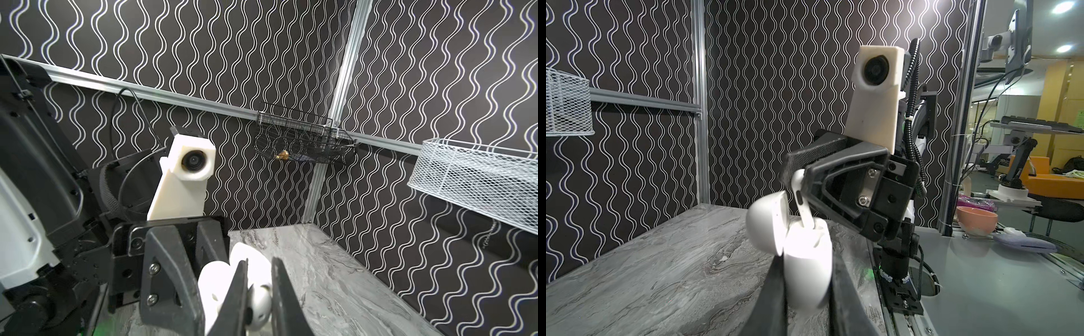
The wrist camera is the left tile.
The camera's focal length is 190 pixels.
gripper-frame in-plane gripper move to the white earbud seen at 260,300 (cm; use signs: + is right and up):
[0.2, -1.0]
